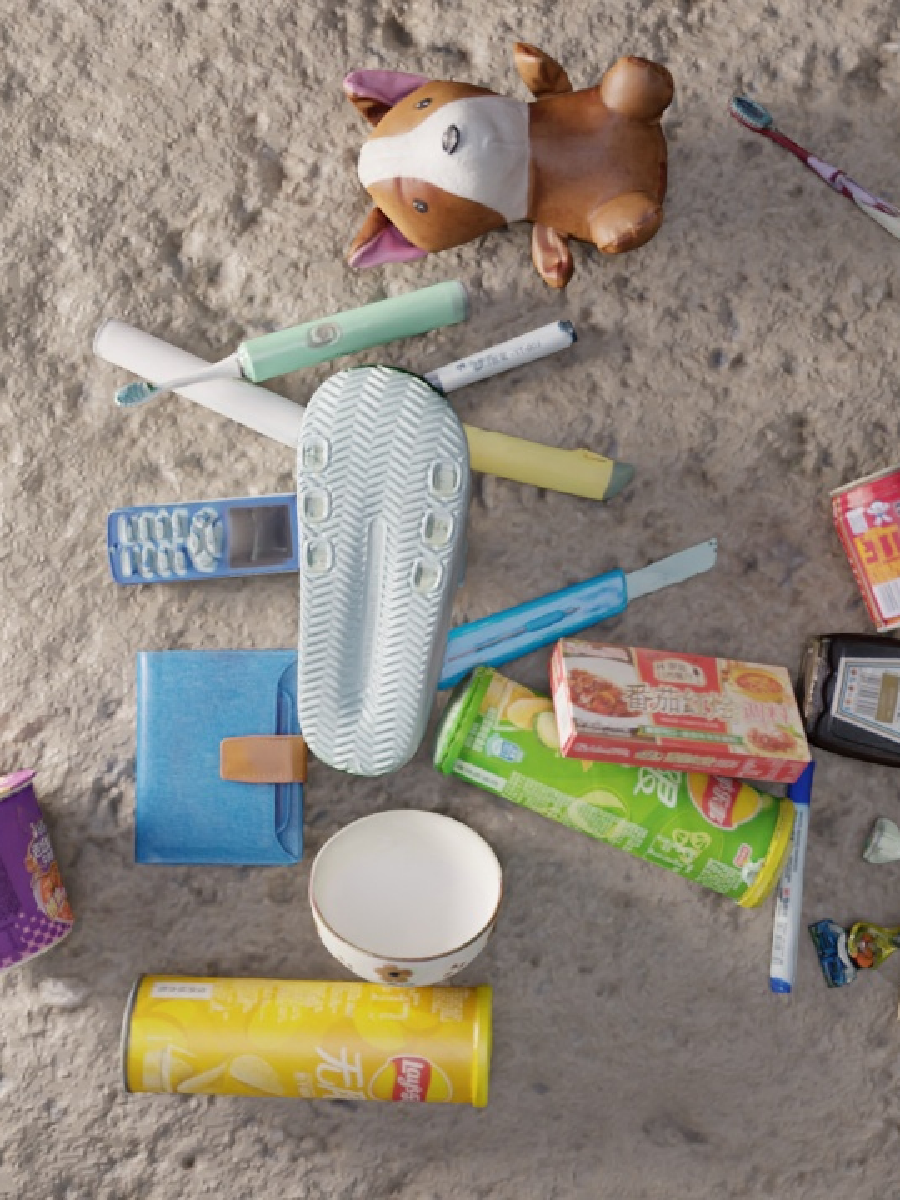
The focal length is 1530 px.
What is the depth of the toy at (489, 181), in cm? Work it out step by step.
Edge pixels: (357, 164), (666, 164)
Real size across the line of sight ≈ 18.6 cm
Size in the image = 666 - 357 = 309 px
Distance = focal length · real size / size in the image = 1530 · 18.6 / 309 = 92.1 cm
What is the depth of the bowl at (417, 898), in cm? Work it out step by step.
Edge pixels: (308, 896), (503, 896)
Real size across the line of sight ≈ 11.6 cm
Size in the image = 503 - 308 = 195 px
Distance = focal length · real size / size in the image = 1530 · 11.6 / 195 = 91.0 cm
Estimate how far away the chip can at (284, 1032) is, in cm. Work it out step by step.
Edge pixels: (122, 1035), (491, 1049)
Real size across the line of sight ≈ 21.9 cm
Size in the image = √((491 - 122)² + (1049 - 1035)²) = 369 px
Distance = focal length · real size / size in the image = 1530 · 21.9 / 369 = 90.8 cm
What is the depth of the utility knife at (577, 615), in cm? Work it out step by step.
Edge pixels: (445, 661), (717, 542)
Real size across the line of sight ≈ 18.6 cm
Size in the image = √((717 - 445)² + (661 - 542)²) = 297 px
Distance = focal length · real size / size in the image = 1530 · 18.6 / 297 = 95.8 cm
